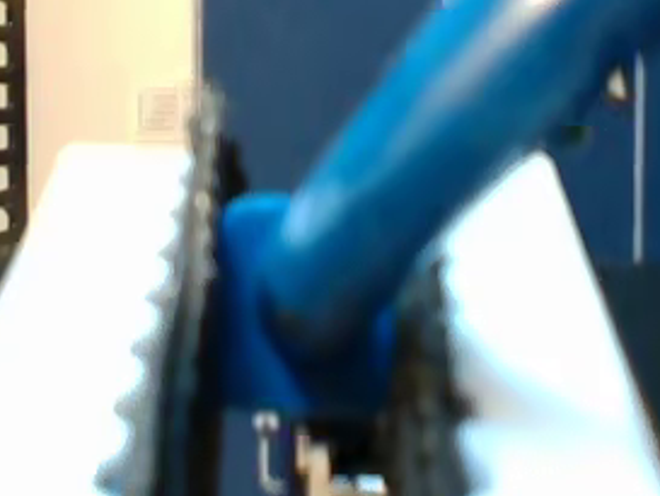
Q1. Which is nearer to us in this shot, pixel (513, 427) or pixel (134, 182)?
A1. pixel (513, 427)

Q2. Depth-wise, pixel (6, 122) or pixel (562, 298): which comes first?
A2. pixel (562, 298)

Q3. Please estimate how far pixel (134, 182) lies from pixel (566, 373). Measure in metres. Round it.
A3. 0.04 m

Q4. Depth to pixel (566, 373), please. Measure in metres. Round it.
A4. 0.08 m

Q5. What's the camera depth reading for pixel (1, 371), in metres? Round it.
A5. 0.08 m

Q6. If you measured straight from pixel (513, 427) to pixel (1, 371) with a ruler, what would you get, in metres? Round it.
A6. 0.03 m

